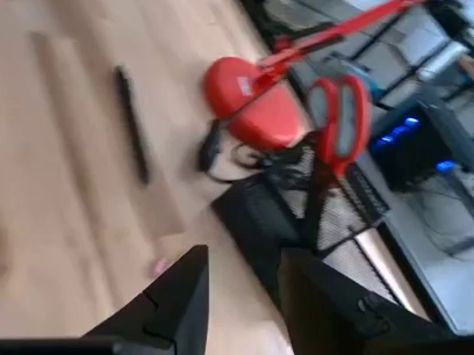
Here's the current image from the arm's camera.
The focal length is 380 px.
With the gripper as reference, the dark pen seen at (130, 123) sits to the left.
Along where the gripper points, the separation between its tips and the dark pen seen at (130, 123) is 27.4 centimetres.
